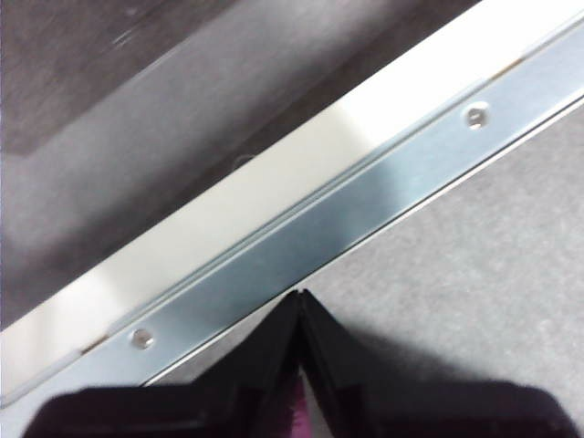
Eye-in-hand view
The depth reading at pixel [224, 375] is 81 millimetres.
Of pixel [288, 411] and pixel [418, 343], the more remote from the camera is pixel [418, 343].
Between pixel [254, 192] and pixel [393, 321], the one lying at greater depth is pixel [393, 321].
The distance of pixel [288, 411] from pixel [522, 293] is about 129 millimetres.
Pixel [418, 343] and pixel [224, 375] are 126 millimetres apart.
